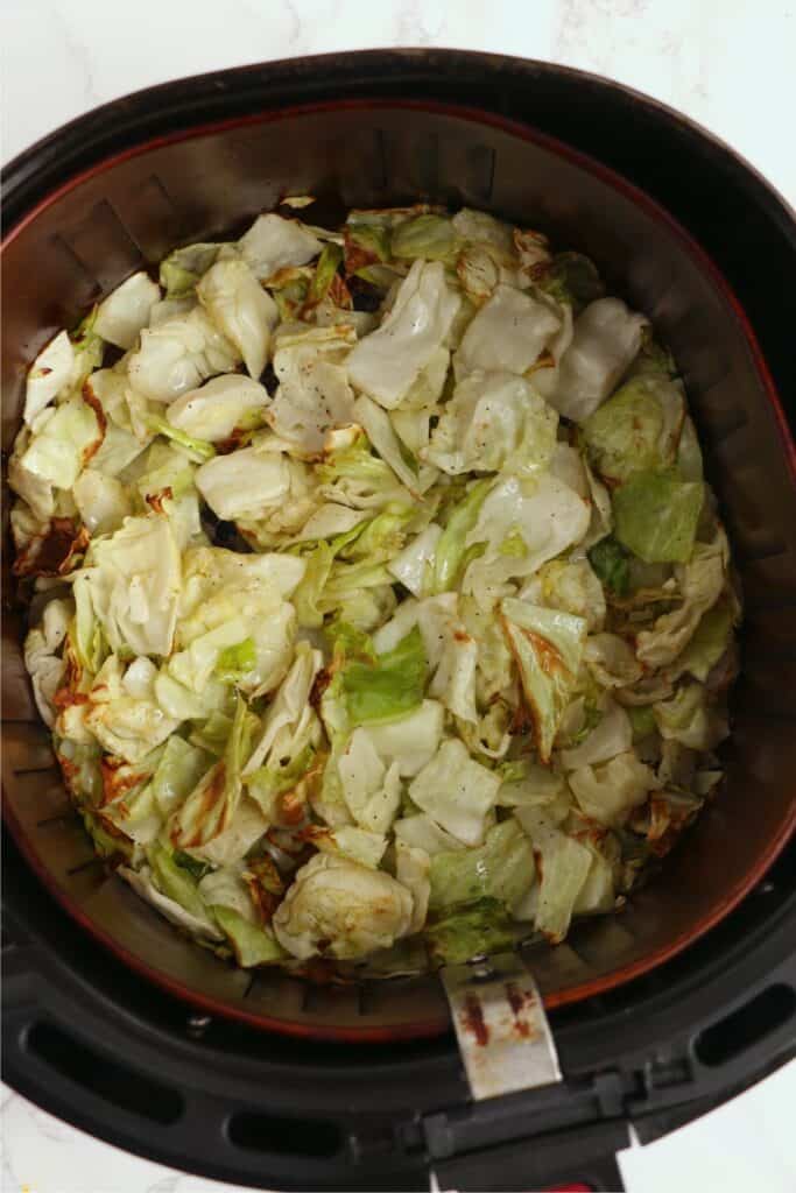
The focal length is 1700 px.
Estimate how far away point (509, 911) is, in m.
0.47
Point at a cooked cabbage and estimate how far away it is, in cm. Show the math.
Location: (372, 590)
Opposite edges: (259, 219), (486, 947)
Size in the image = √((486 - 259)² + (947 - 219)²) = 763 px
Actual size ≈ 21.0 cm
Distance = focal length × actual size / size in the image = 1700 × 21.0 / 763 = 46.8 cm
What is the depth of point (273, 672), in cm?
47.2
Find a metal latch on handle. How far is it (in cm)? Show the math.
Location: (500, 1026)
Opposite edges: (478, 960), (521, 1088)
Size in the image = √((521 - 478)² + (1088 - 960)²) = 135 px
Actual size ≈ 3.2 cm
Distance = focal length × actual size / size in the image = 1700 × 3.2 / 135 = 40.3 cm
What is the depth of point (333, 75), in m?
0.44
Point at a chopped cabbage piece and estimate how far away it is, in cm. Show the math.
Location: (544, 662)
Opposite edges: (537, 605), (548, 760)
Size in the image = √((548 - 537)² + (760 - 605)²) = 155 px
Actual size ≈ 4.2 cm
Distance = focal length × actual size / size in the image = 1700 × 4.2 / 155 = 46.1 cm
